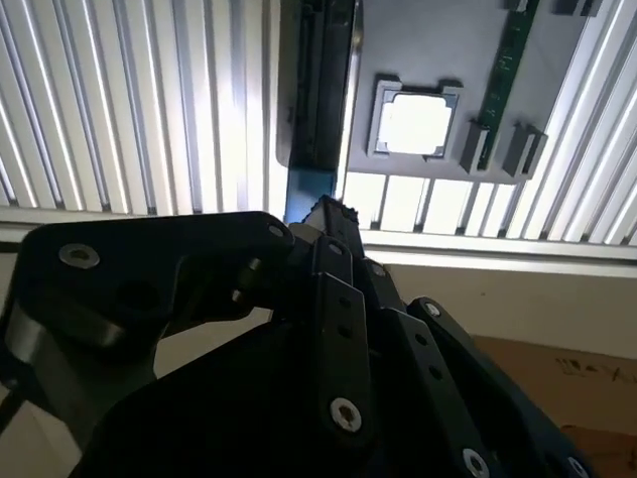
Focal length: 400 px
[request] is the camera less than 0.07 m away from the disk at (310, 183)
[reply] Nope
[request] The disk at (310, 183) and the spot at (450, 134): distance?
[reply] 0.180 m
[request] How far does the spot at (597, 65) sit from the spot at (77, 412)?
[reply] 0.364 m
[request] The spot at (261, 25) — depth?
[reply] 0.271 m
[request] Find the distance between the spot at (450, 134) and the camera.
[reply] 0.301 m
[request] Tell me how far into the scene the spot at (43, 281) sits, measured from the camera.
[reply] 0.065 m
